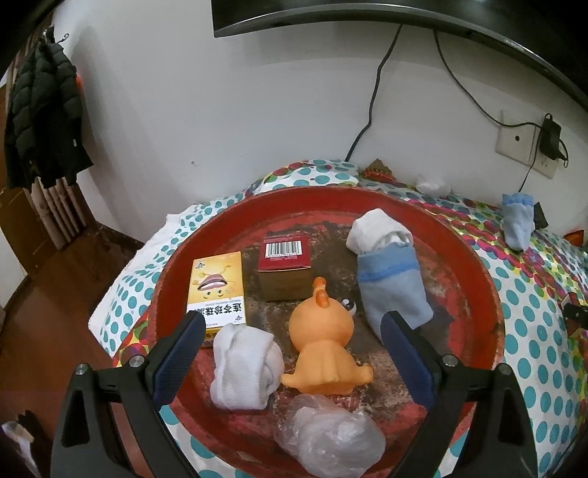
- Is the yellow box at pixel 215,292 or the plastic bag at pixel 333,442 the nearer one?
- the plastic bag
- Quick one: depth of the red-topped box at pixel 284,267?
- 18.3 centimetres
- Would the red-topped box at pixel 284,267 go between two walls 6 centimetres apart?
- yep
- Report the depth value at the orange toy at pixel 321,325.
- 13.6 centimetres
